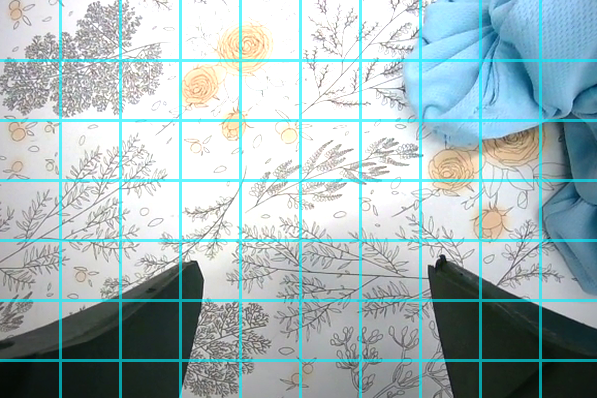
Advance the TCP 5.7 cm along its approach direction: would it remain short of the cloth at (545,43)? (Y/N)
Y

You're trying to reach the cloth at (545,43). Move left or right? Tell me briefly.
The cloth at (545,43)? right.

